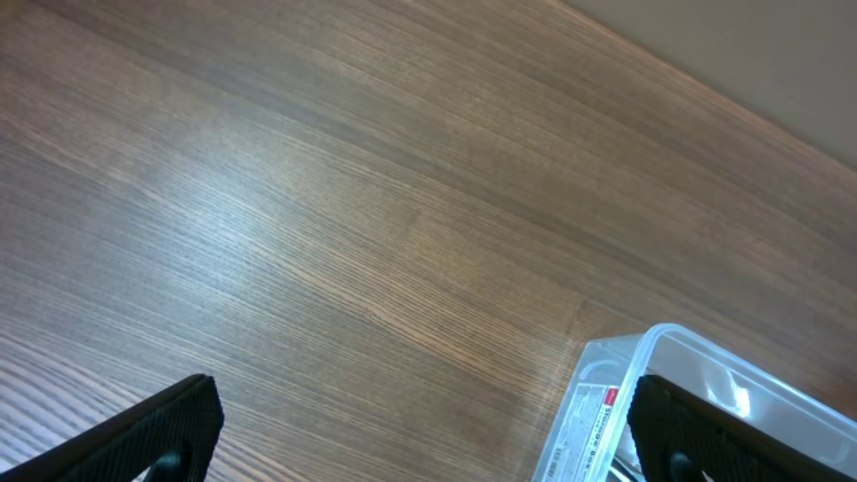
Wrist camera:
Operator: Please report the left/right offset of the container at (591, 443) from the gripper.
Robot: 10.7cm right
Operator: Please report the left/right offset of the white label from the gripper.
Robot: 11.8cm right
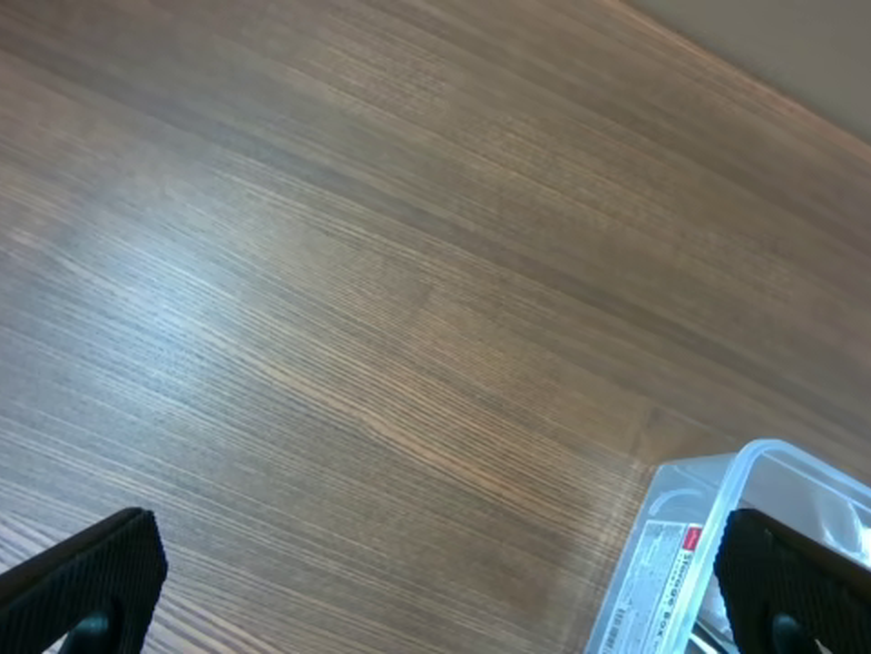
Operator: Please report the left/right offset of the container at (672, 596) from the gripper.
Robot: 10.9cm right
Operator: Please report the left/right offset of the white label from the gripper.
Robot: 11.5cm right
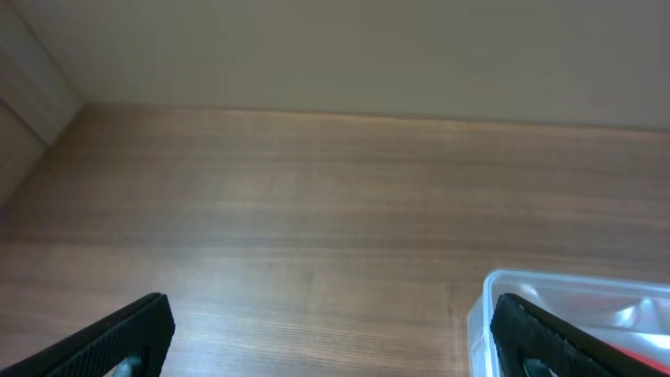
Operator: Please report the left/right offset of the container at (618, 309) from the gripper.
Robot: 31.7cm right
